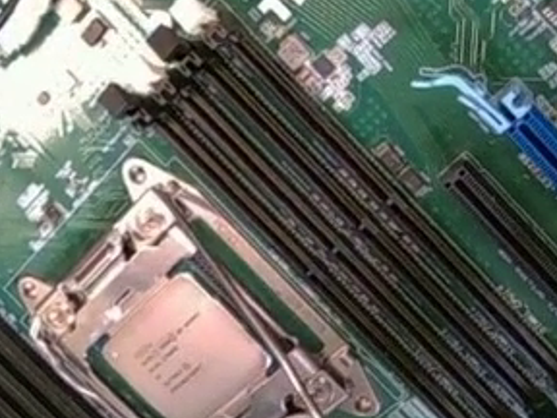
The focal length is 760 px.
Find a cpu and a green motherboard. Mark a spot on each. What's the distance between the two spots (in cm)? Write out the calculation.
Cpu: pixel (182, 349), depth ≈ 23.0 cm
Green motherboard: pixel (449, 20), depth ≈ 19.0 cm
Difference in the image plane ≈ 11.4 cm
Depth difference = 23.0 - 19.0 = 4.0 cm
Straight-line distance = sqrt(difference in the image plane^2 + depth difference^2) = sqrt(11.4^2 + 4.0^2) = 12.1 cm
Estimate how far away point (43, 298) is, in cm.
24.0
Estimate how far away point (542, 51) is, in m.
0.188
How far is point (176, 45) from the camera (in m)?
0.188
